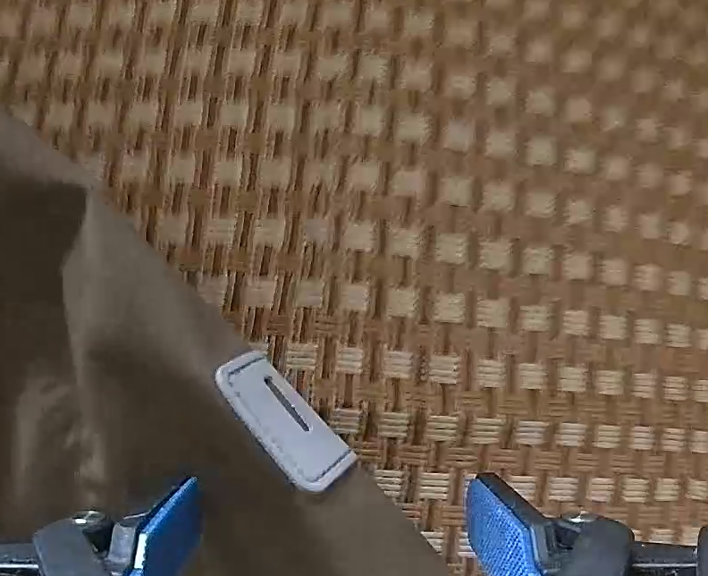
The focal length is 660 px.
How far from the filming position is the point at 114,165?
18.7 cm

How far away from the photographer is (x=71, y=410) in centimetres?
16.9

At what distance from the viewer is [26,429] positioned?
0.17 metres

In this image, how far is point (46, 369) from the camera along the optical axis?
0.17 meters

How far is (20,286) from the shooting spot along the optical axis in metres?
0.18

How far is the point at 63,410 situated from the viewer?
0.555 feet

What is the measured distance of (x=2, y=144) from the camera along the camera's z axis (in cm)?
17.2

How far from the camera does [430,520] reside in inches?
7.35
